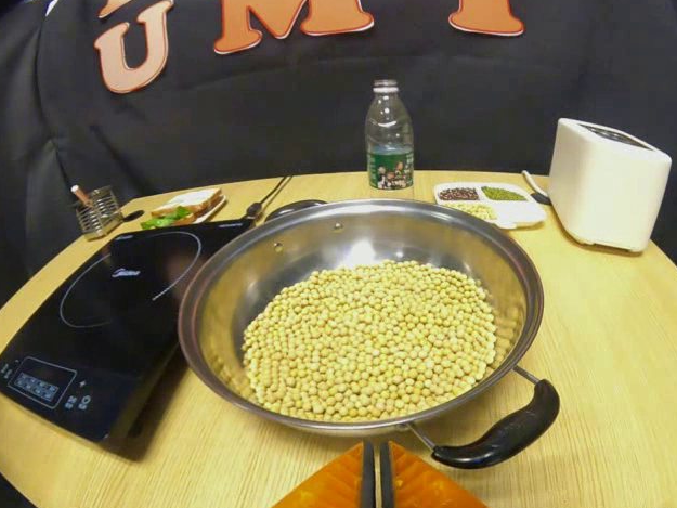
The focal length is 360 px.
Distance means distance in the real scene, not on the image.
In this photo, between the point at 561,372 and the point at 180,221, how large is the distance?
564 millimetres

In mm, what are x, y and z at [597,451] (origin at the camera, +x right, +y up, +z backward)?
(163, -136, -138)

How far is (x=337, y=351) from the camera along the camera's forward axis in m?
0.249

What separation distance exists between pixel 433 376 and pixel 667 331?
250 mm

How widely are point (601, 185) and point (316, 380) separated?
1.266ft

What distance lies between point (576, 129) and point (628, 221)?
0.485ft

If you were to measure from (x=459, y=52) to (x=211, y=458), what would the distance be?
82.9cm

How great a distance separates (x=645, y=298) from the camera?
258 mm

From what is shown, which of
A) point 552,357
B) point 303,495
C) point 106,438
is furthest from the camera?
point 552,357

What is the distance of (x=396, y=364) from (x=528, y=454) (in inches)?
4.55

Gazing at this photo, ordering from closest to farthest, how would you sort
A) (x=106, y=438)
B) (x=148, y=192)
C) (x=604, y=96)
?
(x=106, y=438)
(x=604, y=96)
(x=148, y=192)

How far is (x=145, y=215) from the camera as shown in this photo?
0.698m

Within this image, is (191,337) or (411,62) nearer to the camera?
(191,337)

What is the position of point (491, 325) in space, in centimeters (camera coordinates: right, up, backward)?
(11.6, -6.0, -24.0)

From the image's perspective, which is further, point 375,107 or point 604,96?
point 604,96

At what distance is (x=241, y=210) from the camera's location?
0.607m

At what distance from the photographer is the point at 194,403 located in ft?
0.742

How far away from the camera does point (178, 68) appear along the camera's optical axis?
2.208 ft

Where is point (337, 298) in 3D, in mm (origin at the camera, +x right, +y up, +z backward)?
(-1, -44, -305)

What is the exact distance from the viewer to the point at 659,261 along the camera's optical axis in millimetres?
308

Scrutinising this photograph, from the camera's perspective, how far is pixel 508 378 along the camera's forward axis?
211mm

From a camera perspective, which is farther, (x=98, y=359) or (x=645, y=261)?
(x=645, y=261)

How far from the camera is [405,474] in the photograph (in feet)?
0.330
